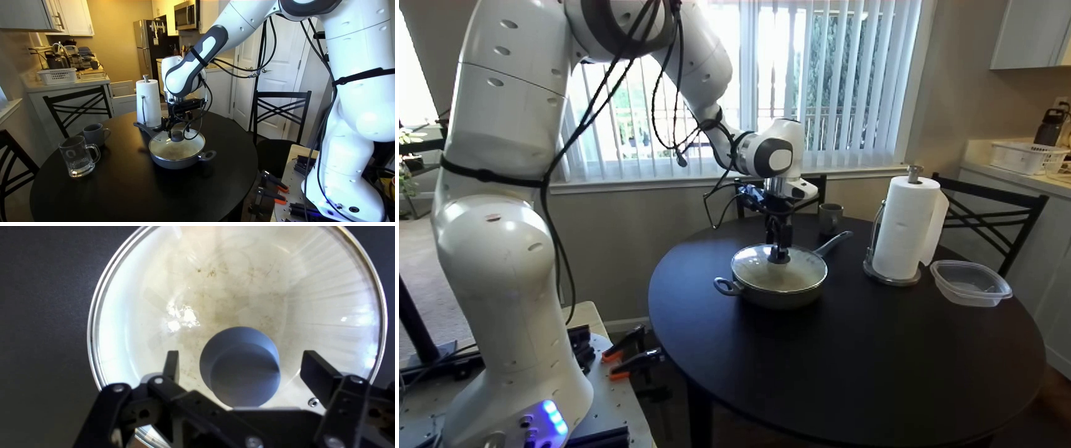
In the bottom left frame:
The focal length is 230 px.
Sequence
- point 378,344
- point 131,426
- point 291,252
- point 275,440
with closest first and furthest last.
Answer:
point 275,440
point 131,426
point 378,344
point 291,252

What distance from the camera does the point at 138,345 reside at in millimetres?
278

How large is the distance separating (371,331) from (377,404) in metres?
0.138

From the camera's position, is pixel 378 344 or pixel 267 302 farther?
pixel 267 302

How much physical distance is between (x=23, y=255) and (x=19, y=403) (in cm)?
20.5

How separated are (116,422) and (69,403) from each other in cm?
28.6

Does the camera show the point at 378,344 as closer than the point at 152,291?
Yes

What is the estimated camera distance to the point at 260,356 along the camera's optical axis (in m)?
0.168

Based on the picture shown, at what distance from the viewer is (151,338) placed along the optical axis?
0.921ft

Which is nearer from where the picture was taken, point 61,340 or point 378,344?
point 378,344

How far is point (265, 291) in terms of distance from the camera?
264mm

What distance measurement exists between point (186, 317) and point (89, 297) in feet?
0.394

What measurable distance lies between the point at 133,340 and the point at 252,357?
0.523ft

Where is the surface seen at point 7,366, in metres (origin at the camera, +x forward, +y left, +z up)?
(0.305, 0.256, -0.038)

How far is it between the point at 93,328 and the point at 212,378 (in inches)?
4.78

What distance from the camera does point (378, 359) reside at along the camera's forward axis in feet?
0.686

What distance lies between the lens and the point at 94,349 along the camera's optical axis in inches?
8.48

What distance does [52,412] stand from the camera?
0.327m

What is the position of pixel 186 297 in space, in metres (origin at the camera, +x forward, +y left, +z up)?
(0.268, 0.015, 0.048)

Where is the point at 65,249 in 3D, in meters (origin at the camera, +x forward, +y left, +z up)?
(0.259, 0.152, 0.100)

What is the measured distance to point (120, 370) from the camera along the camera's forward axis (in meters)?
0.250

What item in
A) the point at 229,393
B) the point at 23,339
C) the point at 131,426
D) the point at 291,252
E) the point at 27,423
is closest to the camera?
the point at 131,426

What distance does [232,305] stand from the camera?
0.270m
